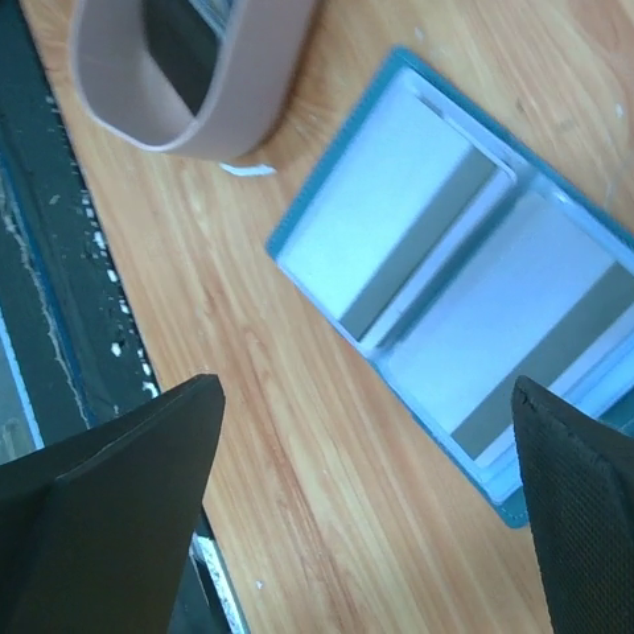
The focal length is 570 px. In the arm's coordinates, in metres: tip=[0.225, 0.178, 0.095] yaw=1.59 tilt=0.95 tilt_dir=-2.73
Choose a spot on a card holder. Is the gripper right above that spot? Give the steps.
Card holder: pixel (476, 276)
Where the gripper would land: (453, 364)
Error right in the picture ~ 0.009 m
Error up in the picture ~ 0.032 m
Picture right, in the arm's axes = (cos(yaw), sin(yaw)) = (cos(1.59), sin(1.59)) = (-0.019, 1.000)
Picture up, in the arm's axes = (-sin(yaw), cos(yaw)) = (-1.000, -0.019)
Move = error right * picture right + error up * picture up = 0.009 * (-0.019, 1.000) + 0.032 * (-1.000, -0.019) = (-0.032, 0.008) m
New position = tip + move = (0.225, 0.178) + (-0.032, 0.008) = (0.193, 0.186) m
Distance to move = sqrt((-0.032)**2 + 0.008**2) = 0.033 m
Lined up (within 0.02 m)? 0.033 >= 0.02, so no
